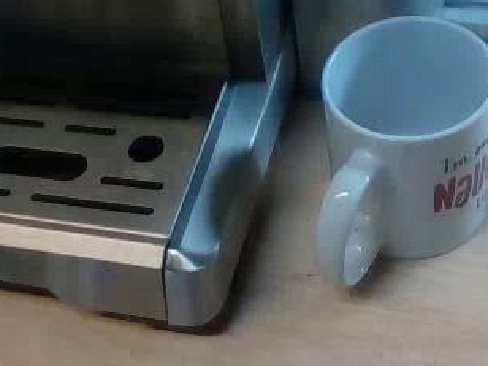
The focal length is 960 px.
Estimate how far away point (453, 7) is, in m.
0.573
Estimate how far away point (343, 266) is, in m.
0.451
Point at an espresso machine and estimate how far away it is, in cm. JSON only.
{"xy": [0, 59], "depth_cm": 56.1}
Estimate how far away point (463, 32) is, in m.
0.464
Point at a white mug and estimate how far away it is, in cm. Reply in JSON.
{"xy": [412, 84], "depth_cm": 49.5}
